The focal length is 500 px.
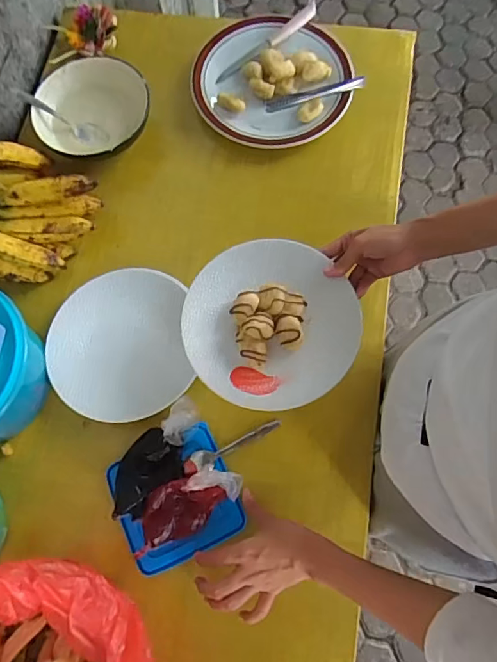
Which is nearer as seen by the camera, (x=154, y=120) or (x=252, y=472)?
(x=252, y=472)

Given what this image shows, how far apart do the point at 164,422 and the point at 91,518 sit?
152mm

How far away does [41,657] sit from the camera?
0.520 metres

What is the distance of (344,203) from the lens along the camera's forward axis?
28.79 inches

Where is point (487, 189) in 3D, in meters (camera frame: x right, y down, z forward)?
(0.775, -0.458, 1.614)

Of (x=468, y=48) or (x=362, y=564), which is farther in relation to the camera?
(x=468, y=48)

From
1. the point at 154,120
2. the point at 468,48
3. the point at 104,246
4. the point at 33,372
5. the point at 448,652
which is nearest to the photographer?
the point at 448,652

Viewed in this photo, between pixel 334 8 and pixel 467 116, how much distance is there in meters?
0.701

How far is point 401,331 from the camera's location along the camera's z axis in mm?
1440

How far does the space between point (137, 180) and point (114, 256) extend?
13.0 centimetres

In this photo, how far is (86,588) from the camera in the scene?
481 millimetres

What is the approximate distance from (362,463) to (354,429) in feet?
0.140

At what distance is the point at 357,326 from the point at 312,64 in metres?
0.459

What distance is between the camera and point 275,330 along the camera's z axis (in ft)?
1.834

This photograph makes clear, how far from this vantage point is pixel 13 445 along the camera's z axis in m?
0.639

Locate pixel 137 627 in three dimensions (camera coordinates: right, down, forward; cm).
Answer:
(-10.9, 28.9, 48.6)

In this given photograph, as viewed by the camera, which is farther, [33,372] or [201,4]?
[201,4]

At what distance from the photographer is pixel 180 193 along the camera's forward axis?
746 mm

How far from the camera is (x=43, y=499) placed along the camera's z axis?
619mm

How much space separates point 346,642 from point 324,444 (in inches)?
8.46

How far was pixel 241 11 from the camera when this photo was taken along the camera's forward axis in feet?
6.599

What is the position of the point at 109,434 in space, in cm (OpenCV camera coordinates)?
(-17.6, 13.1, 63.2)

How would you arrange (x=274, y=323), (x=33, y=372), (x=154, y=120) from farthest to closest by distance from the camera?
1. (x=154, y=120)
2. (x=33, y=372)
3. (x=274, y=323)
